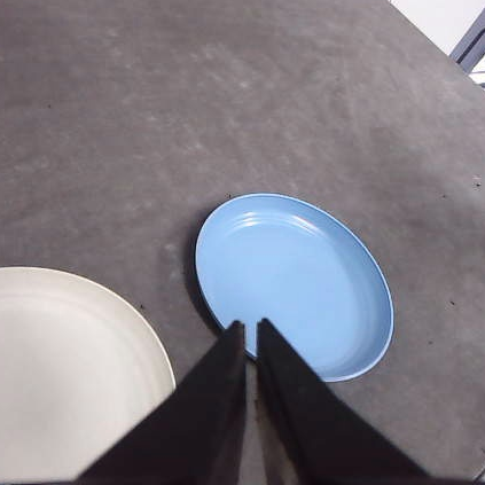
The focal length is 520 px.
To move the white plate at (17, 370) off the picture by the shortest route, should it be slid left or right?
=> Left
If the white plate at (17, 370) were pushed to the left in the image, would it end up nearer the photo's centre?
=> No
